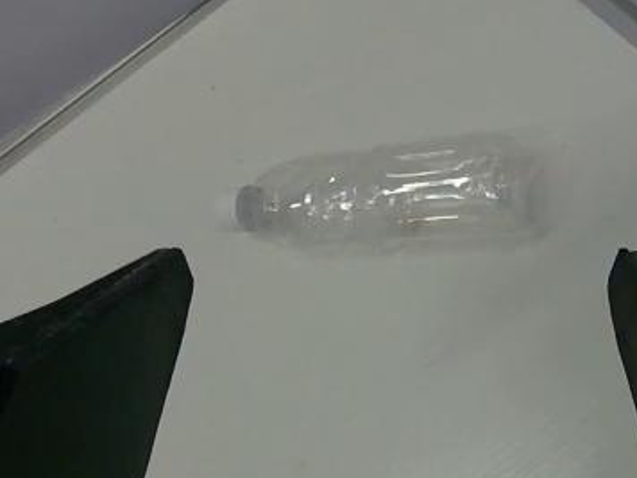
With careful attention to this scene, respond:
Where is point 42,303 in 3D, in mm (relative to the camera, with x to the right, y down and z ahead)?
(-218, 50, 593)

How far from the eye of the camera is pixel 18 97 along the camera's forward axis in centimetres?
68.3

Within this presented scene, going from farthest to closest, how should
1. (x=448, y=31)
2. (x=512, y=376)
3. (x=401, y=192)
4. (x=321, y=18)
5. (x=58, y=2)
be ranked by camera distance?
1. (x=58, y=2)
2. (x=321, y=18)
3. (x=448, y=31)
4. (x=401, y=192)
5. (x=512, y=376)

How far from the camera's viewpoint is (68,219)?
61.8 centimetres

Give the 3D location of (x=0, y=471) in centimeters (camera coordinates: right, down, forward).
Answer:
(-3.7, 2.7, 9.0)

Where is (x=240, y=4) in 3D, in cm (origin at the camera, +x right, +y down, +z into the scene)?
(-7.0, -21.1, 62.9)

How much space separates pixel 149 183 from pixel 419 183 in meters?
0.236

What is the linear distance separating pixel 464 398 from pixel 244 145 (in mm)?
265

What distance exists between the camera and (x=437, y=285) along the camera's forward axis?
445mm

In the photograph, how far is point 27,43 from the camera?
642 mm

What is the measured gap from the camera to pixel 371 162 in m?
0.503

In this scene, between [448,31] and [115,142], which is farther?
[115,142]

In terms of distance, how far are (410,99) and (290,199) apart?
115mm

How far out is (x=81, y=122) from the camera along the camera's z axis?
26.01 inches

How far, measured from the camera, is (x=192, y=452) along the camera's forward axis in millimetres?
481

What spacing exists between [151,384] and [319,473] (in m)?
0.321

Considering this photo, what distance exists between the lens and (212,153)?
574 mm

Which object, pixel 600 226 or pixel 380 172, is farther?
pixel 380 172

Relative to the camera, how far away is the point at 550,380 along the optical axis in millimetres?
394

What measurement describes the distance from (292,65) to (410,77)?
0.109 meters

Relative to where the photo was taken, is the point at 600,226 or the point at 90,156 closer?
the point at 600,226

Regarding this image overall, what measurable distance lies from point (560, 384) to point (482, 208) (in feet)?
0.396

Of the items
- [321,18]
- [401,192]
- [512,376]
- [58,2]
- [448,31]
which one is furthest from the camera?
[58,2]
